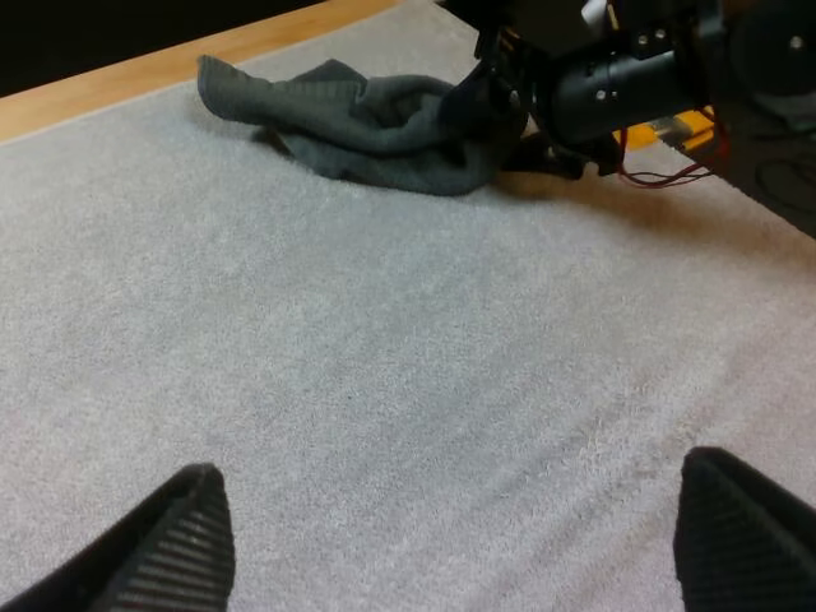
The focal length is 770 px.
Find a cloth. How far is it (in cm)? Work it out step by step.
Position in the image: (347, 124)
Opposite edges: (200, 95), (511, 151)
Apparent size = sqrt((511 - 200)^2 + (151 - 95)^2) = 316 px
Physical size: about 24.4 cm
Distance from the camera = focal length * physical size / apparent size = 770 * 24.4 / 316 = 59.5 cm
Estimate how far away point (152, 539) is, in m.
0.079
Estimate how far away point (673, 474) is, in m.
0.472
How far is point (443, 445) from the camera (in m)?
0.463
